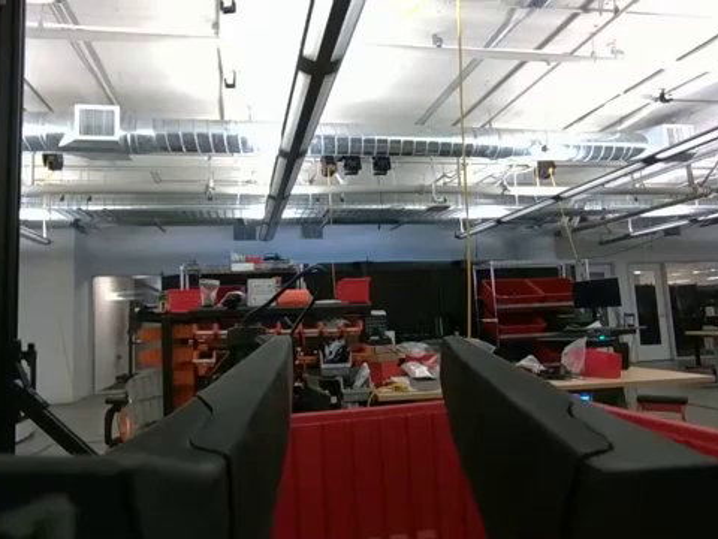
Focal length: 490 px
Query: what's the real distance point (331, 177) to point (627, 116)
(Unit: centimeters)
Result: Approx. 268.5 cm
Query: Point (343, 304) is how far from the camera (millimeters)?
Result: Approx. 2369 mm
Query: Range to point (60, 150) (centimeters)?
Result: Approx. 333.0 cm
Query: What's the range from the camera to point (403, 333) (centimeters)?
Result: Approx. 485.9 cm
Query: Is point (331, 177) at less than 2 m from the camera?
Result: No
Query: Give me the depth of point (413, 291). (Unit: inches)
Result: Approx. 195.3 in
